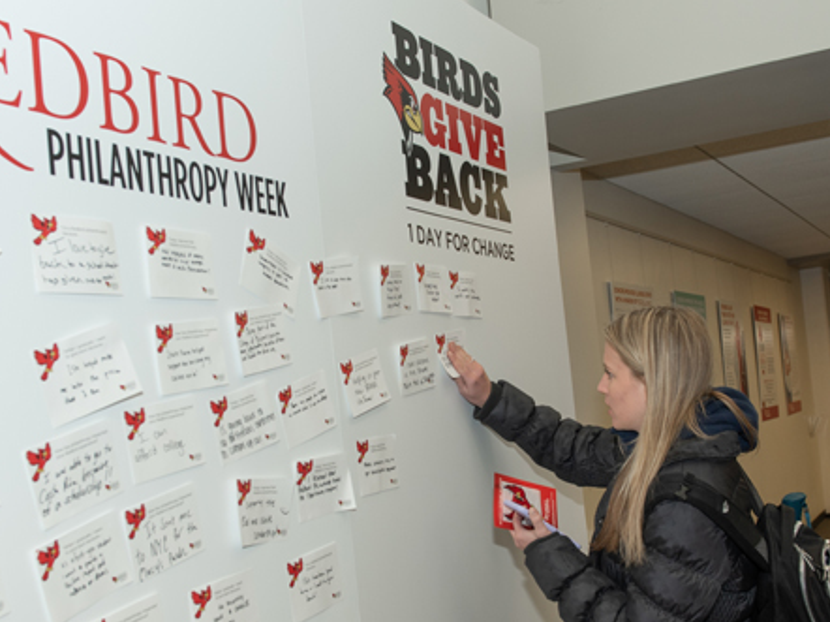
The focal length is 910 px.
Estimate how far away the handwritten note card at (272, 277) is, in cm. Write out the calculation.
Edge pixels: (248, 230), (292, 315)
Actual size ≈ 16.2 cm
Size in pixels = √((292 − 248)² + (315 − 230)²) = 96 px
Distance = focal length × actual size / size in pixels = 910 × 16.2 / 96 = 153.6 cm
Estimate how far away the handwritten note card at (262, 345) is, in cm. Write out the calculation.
Edge pixels: (256, 307), (265, 371)
Actual size ≈ 10.6 cm
Size in pixels = √((265 − 256)² + (371 − 307)²) = 65 px
Distance = focal length × actual size / size in pixels = 910 × 10.6 / 65 = 148.4 cm
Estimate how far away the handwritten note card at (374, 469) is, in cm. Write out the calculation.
Edge pixels: (376, 436), (376, 493)
Actual size ≈ 11.1 cm
Size in pixels = 493 − 436 = 57 px
Distance = focal length × actual size / size in pixels = 910 × 11.1 / 57 = 177.2 cm
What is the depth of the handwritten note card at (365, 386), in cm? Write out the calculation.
Edge pixels: (354, 356), (372, 409)
Actual size ≈ 10.7 cm
Size in pixels = √((372 − 354)² + (409 − 356)²) = 56 px
Distance = focal length × actual size / size in pixels = 910 × 10.7 / 56 = 173.9 cm
